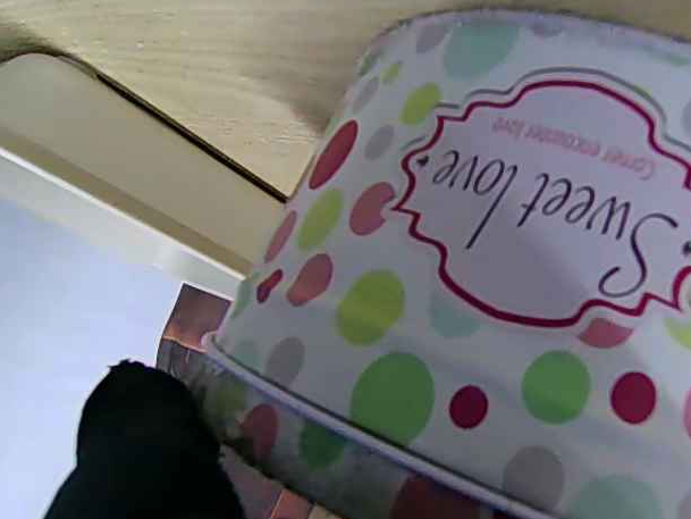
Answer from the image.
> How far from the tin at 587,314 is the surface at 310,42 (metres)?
0.09 metres
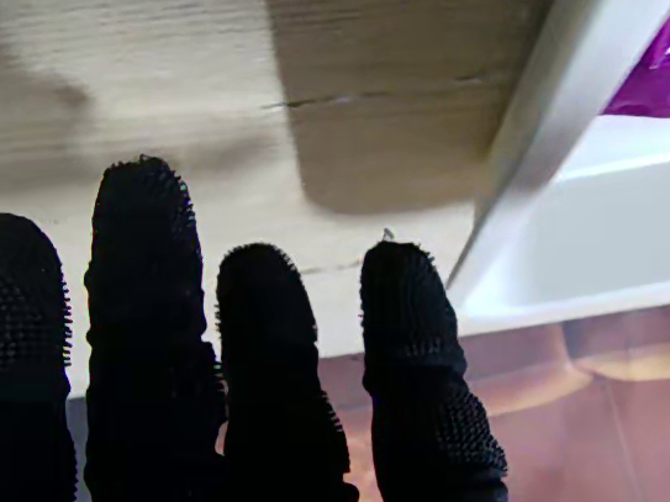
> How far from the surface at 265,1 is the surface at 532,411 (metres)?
0.68 metres
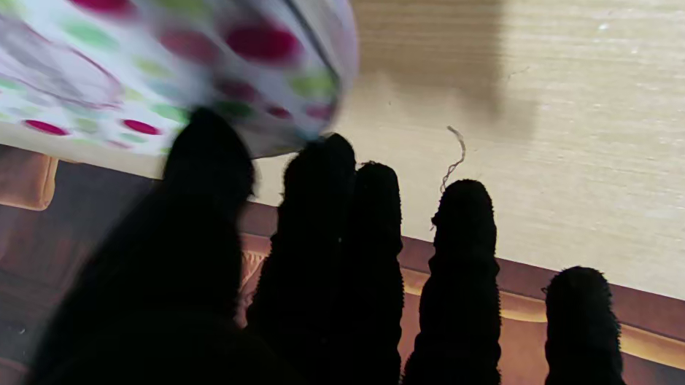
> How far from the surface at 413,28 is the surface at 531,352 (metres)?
0.49 metres
